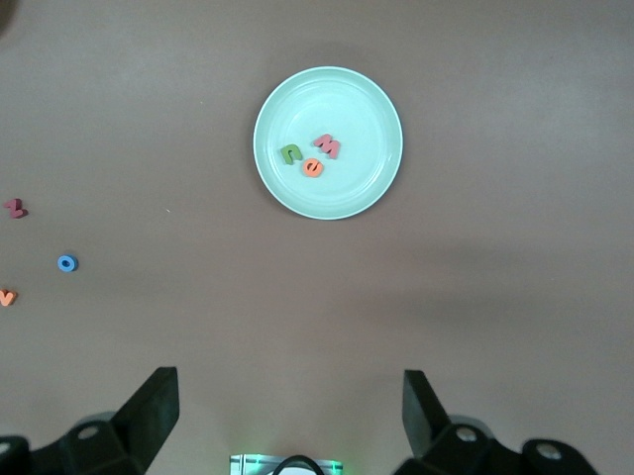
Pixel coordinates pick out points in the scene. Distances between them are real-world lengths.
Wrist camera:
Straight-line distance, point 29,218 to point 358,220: 48 cm.
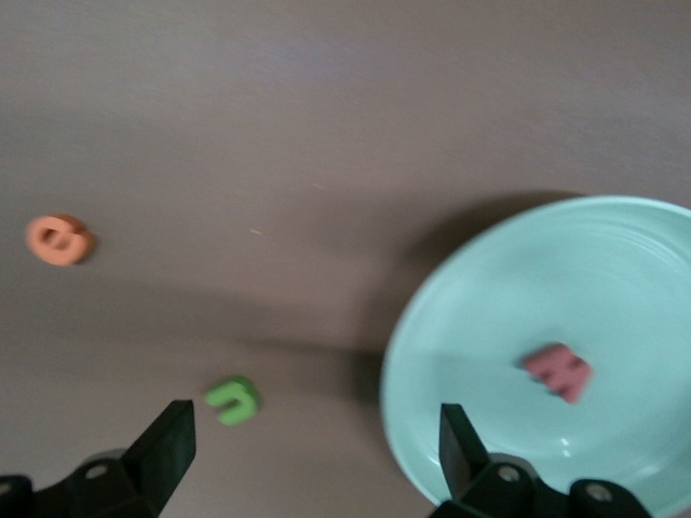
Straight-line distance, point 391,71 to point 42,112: 17 cm.
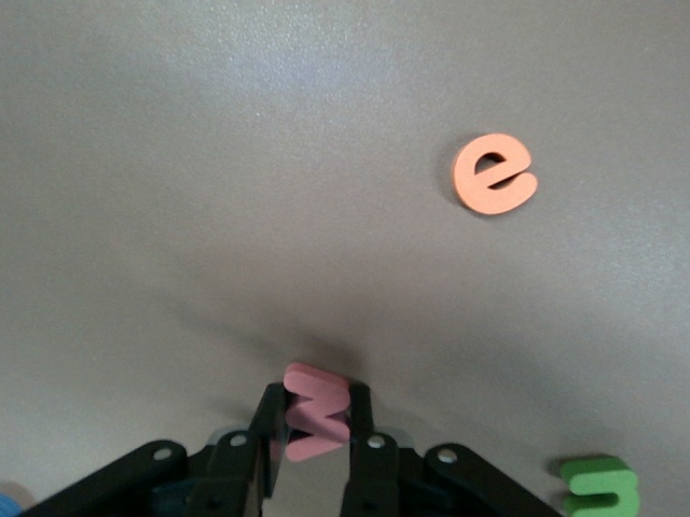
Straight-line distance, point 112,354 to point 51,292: 3 cm.
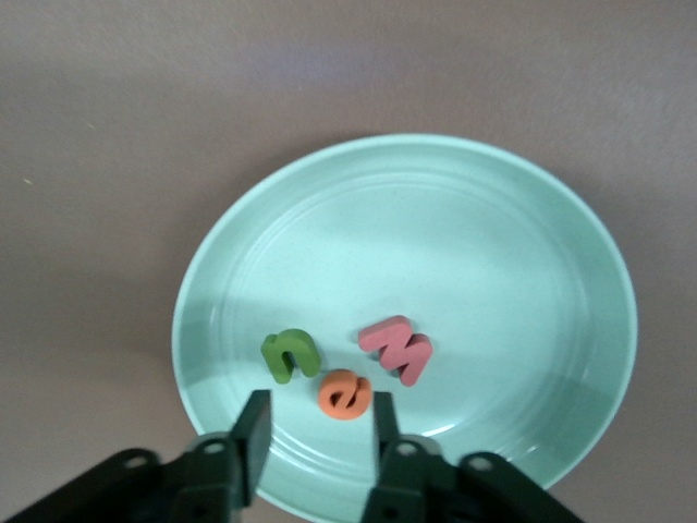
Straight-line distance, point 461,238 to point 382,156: 5 cm.
